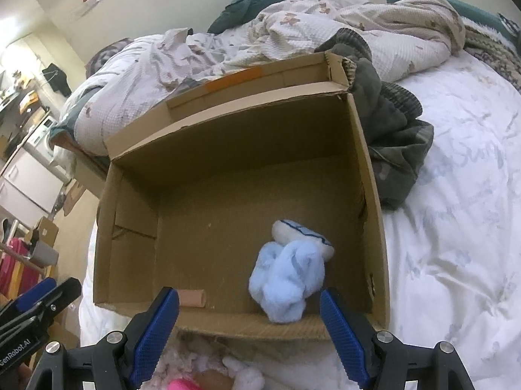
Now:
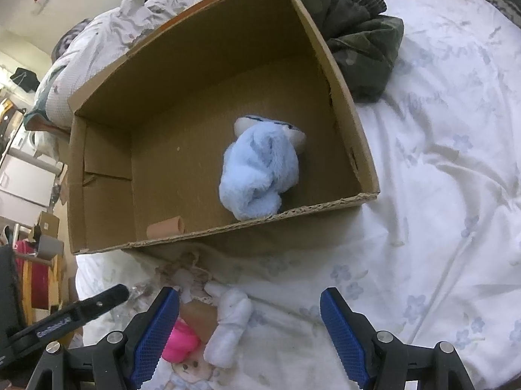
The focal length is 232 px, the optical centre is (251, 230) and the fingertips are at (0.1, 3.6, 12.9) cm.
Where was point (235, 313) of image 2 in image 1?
[249, 388]
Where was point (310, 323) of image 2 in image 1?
out of view
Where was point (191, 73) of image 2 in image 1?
[235, 156]
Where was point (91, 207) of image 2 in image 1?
[117, 261]
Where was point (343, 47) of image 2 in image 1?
[379, 159]
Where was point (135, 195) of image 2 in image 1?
[157, 255]
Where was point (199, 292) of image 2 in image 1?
[216, 363]
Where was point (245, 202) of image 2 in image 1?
[282, 312]
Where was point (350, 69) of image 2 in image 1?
[382, 184]
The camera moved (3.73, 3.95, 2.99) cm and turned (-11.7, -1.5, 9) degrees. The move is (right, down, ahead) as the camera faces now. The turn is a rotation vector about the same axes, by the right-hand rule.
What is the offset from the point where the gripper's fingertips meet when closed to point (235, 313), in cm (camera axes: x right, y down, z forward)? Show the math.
Match in image 1: (249, 388)
Lens distortion: too large to triangulate
Depth by eye: about 17.5 cm
Right of the camera: about -1.3 cm
Down from the camera: about 6.6 cm
Offset = (right, down, depth) - fingertips = (-1.3, 6.6, 17.5) - (0.1, 3.6, 12.9) = (-1.4, 3.0, 4.6) cm
Between the fingers? no
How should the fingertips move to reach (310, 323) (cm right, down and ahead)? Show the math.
Match in image 1: out of view, so can't triangulate
Depth by eye: about 17.0 cm
Right of the camera: about 4.7 cm
Down from the camera: about 7.3 cm
Offset = (right, down, depth) - fingertips = (4.7, 7.3, 17.0) - (0.1, 3.6, 12.9) = (4.6, 3.7, 4.1) cm
Between the fingers? no
